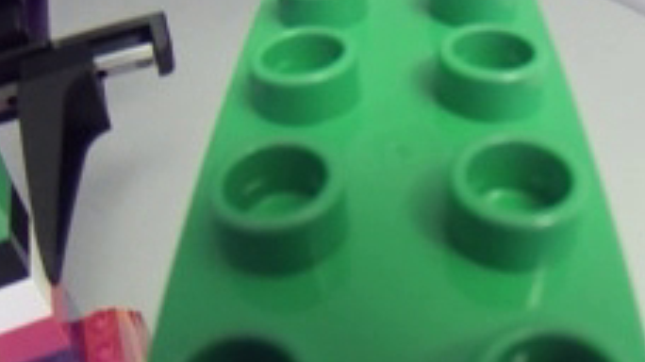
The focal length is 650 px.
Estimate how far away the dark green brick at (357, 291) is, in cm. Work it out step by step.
Real size ≈ 4.7 cm
Edges: (164, 294), (631, 287)
Apparent size = √((631 − 164)² + (294 − 287)²) = 467 px
Depth = focal length × real size ÷ apparent size = 650 × 4.7 ÷ 467 = 6.5 cm
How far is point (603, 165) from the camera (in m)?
0.435
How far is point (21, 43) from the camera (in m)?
0.209
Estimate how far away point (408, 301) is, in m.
0.061
